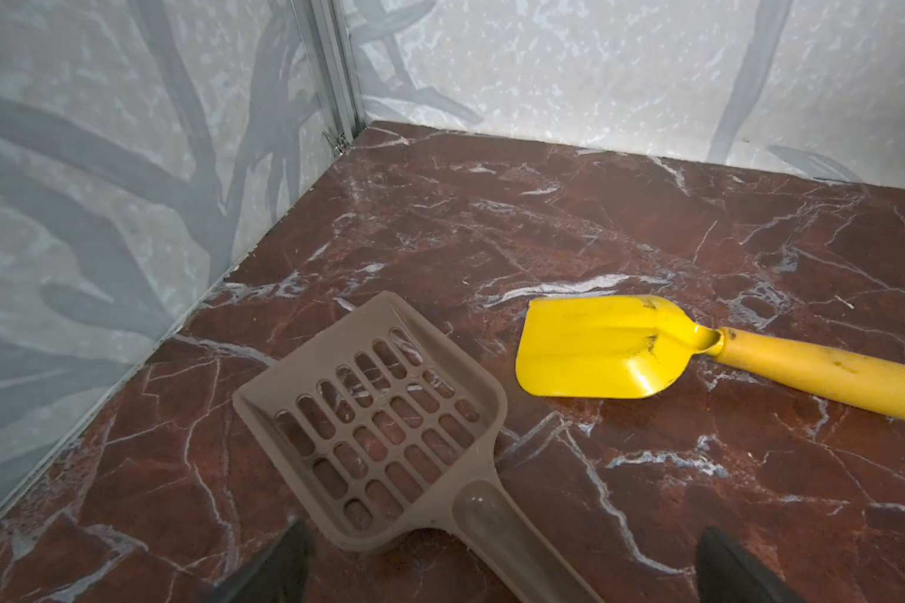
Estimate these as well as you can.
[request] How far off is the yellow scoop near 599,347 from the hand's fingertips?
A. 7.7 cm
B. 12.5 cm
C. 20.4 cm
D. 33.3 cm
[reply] B
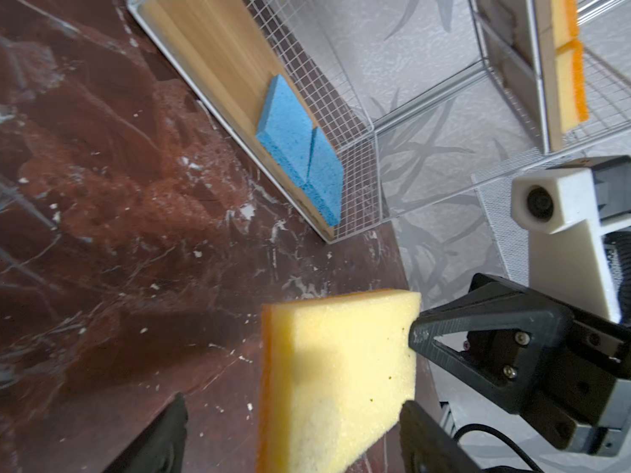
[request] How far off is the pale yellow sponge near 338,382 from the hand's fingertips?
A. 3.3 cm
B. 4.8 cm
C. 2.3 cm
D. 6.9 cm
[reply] A
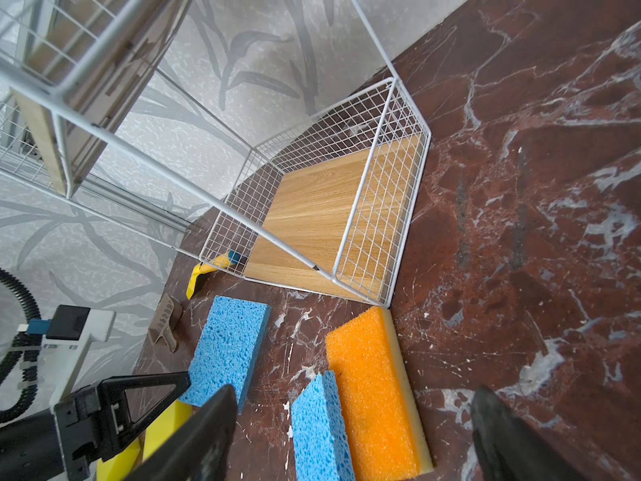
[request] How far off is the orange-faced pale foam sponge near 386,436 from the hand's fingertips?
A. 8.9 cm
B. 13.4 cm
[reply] B
